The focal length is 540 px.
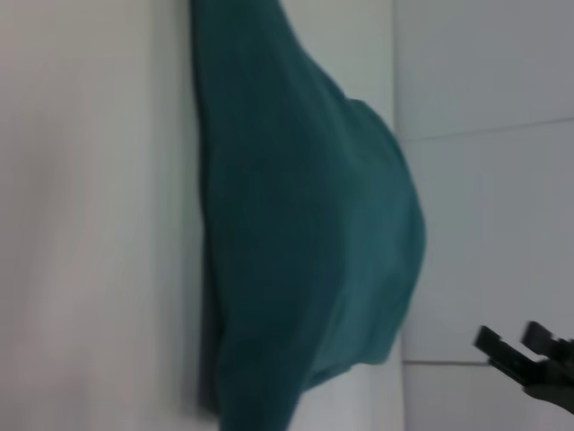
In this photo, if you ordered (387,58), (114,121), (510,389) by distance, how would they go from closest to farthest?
(114,121) → (510,389) → (387,58)

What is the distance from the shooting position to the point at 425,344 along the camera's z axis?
807 mm

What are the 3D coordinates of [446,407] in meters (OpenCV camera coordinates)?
(0.228, 0.260, 0.763)

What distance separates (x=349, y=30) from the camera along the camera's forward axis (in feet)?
2.024

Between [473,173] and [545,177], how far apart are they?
0.105 meters

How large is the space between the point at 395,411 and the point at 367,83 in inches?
16.61

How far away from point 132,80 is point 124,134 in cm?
2.3

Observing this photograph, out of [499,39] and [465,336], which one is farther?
[499,39]

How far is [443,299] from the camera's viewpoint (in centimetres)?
82.3

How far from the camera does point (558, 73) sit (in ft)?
2.948

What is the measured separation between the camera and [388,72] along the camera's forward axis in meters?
0.917

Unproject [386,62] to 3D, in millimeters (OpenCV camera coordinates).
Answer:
(170, -254, 888)

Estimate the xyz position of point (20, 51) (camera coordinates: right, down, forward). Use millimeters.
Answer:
(-77, -50, 163)

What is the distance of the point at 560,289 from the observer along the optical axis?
77.2cm

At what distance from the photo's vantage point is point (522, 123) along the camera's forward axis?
889 mm

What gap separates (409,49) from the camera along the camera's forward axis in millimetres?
1020

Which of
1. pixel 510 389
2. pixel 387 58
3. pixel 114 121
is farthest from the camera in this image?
pixel 387 58

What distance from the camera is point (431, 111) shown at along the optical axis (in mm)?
956

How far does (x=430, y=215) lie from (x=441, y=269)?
0.308 ft

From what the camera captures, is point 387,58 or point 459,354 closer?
point 459,354

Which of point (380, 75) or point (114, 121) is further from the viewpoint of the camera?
point (380, 75)

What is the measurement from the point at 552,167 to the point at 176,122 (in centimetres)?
75.9

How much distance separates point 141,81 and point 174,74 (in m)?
0.028
